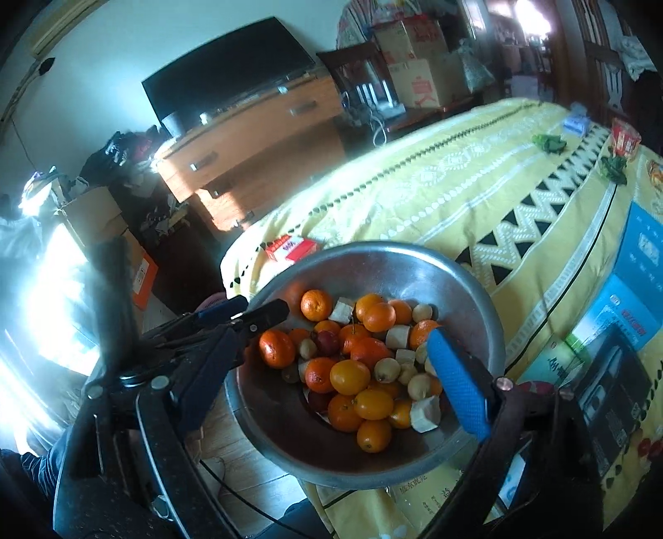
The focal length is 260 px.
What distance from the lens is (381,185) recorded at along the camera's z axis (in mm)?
541

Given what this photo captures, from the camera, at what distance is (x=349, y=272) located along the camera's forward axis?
0.334 m

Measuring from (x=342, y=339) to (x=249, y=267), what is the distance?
0.821ft

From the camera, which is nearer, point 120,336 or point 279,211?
point 120,336

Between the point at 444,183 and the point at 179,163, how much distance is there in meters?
0.877

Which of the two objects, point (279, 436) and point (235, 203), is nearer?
point (279, 436)

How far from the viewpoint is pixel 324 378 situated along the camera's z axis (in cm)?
23.5

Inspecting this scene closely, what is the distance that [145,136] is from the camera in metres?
0.931

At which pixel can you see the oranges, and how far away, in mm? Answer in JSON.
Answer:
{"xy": [349, 376], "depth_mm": 218}

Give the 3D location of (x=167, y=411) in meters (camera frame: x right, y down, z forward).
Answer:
(-0.048, 0.044, 0.056)

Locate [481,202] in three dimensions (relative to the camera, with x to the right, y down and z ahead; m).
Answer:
(0.287, -0.115, 0.402)

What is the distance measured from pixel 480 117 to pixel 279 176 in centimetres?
87.7

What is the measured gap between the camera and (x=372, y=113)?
1161mm

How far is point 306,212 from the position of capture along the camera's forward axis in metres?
0.547

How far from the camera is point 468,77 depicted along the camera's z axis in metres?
1.188

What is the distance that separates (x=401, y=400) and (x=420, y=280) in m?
0.148

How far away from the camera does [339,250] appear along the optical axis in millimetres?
331

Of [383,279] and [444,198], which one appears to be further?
[444,198]
